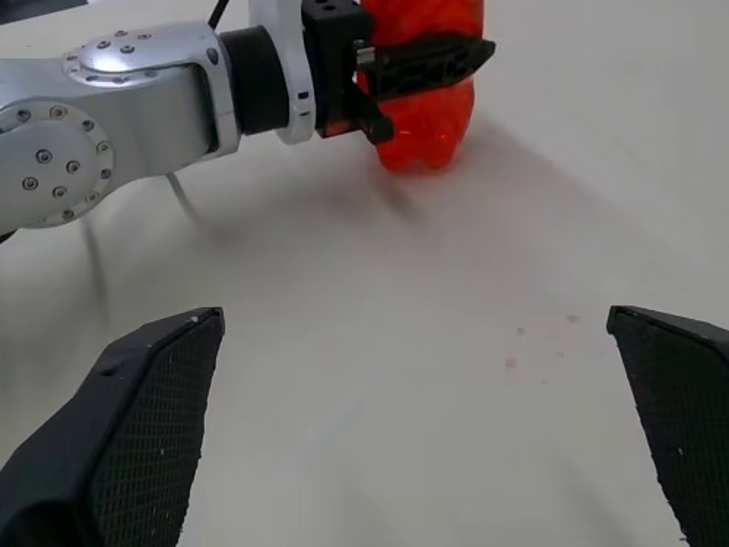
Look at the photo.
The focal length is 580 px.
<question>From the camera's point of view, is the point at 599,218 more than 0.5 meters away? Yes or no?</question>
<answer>No</answer>
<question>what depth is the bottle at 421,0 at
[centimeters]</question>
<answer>Estimated at 27.0 centimeters.</answer>
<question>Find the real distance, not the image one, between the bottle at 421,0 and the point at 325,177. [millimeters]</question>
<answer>Roughly 120 millimeters.</answer>
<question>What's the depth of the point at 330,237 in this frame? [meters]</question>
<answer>About 0.319 meters.</answer>
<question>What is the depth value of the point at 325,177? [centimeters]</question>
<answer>Close to 35.4 centimeters.</answer>
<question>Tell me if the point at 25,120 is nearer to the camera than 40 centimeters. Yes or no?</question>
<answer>Yes</answer>
